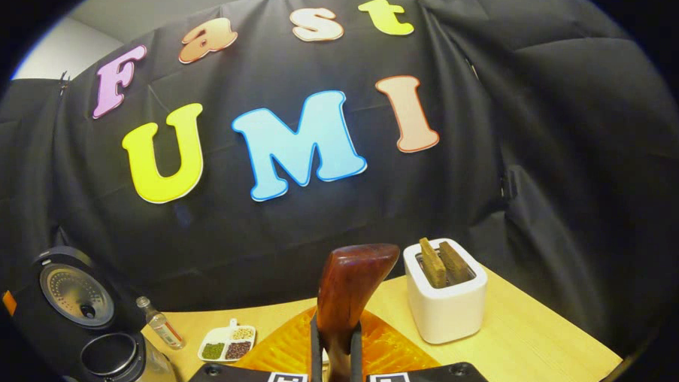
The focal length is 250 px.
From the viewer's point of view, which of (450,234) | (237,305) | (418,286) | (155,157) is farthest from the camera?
(450,234)

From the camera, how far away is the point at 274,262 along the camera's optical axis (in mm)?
729

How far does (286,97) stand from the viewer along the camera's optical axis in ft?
2.35

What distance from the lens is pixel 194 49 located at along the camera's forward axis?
2.095 ft

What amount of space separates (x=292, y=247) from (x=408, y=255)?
1.319ft

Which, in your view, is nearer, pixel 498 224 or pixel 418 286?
pixel 418 286

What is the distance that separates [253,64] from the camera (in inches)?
27.12

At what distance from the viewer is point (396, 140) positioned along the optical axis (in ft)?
2.57

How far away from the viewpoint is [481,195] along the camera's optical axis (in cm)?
79.5

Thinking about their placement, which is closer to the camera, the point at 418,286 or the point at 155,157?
the point at 418,286

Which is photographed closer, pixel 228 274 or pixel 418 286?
pixel 418 286

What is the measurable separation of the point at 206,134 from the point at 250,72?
281mm

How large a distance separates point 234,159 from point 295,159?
0.633 feet

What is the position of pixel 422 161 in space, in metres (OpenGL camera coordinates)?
(0.288, 0.120, -0.800)

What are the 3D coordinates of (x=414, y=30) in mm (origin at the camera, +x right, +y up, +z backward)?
(330, 810, -794)

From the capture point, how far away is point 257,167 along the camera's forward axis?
0.71 meters

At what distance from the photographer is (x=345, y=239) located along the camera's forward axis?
768 millimetres

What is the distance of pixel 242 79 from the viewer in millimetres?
685

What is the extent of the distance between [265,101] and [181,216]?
50.4cm

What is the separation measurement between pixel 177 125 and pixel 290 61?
1.483 ft

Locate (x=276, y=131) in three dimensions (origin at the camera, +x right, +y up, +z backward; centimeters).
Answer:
(-19.5, 21.0, -71.3)

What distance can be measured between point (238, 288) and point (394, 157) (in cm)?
73.1

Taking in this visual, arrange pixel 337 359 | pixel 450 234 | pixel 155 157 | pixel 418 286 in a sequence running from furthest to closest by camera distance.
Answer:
pixel 450 234
pixel 155 157
pixel 418 286
pixel 337 359
